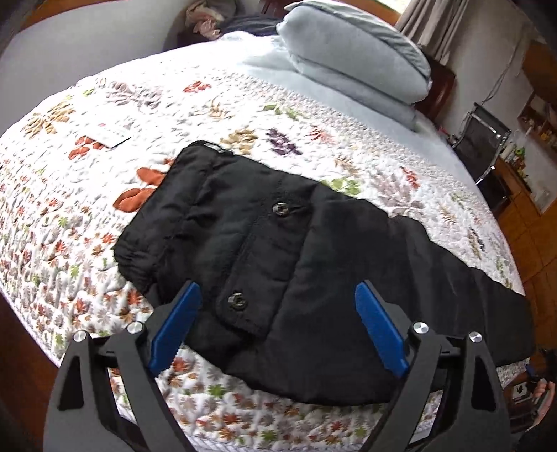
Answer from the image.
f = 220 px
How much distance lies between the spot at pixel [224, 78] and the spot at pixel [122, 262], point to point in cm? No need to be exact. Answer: 60
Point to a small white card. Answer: [109, 135]
